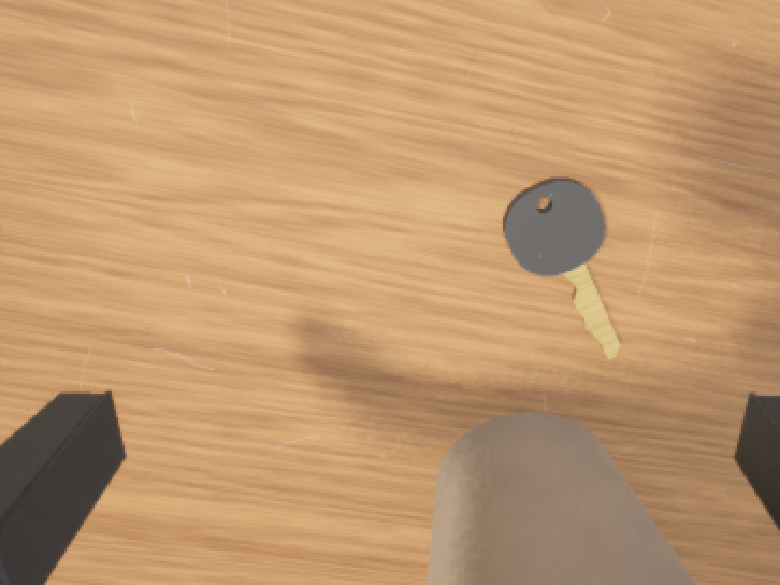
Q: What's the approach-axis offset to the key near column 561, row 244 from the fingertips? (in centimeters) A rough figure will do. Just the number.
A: 6
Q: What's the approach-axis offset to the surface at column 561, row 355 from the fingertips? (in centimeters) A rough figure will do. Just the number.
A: 7
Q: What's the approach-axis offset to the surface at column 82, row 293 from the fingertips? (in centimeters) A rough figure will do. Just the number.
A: 6
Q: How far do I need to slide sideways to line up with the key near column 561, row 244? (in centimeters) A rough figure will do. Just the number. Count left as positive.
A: -3
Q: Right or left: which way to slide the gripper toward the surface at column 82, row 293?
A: left
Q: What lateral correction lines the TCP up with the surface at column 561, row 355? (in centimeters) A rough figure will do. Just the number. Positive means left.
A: -4
